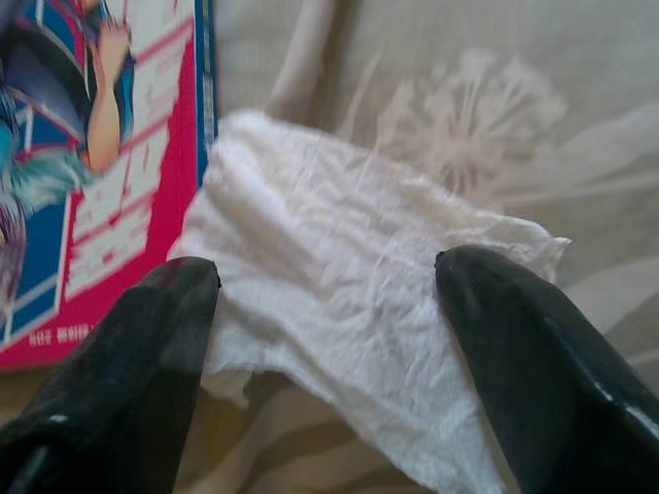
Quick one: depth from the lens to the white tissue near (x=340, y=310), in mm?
Estimated at 102 millimeters.
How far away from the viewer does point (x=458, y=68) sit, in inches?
About 4.9 inches from the camera.
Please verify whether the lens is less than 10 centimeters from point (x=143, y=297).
Yes
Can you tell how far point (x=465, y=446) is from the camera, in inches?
3.5 inches, roughly.
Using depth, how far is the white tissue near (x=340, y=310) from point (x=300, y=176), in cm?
Looks like 4.0 centimeters.
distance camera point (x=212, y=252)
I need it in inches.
Maybe 4.5 inches.
